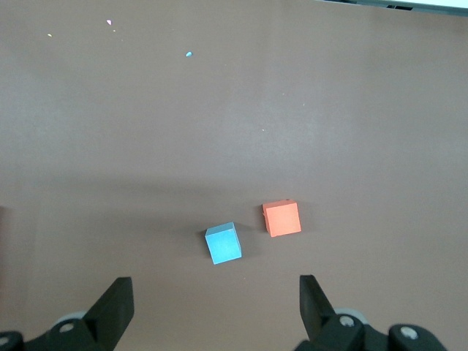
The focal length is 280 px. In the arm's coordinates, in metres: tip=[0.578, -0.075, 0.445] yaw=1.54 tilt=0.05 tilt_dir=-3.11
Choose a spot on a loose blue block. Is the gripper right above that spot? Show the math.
Loose blue block: at (224, 243)
Spot straight below the gripper: (229, 191)
Error right in the picture ≈ -0.010 m
Error up in the picture ≈ -0.098 m
Picture right, in the arm's axes = (cos(yaw), sin(yaw)) = (cos(1.54), sin(1.54)) = (0.031, 1.000)
Picture up, in the arm's axes = (-sin(yaw), cos(yaw)) = (-1.000, 0.031)
Move = error right × picture right + error up × picture up = -0.010 × (0.031, 1.000) + (-0.098) × (-1.000, 0.031) = (0.098, -0.013) m
Goal = tip + move = (0.578, -0.075) + (0.098, -0.013) = (0.676, -0.088) m
Length of the move = √(0.098² + (-0.013)²) = 0.099 m
Lined up (within 0.02 m)? 0.099 ≥ 0.02, so no
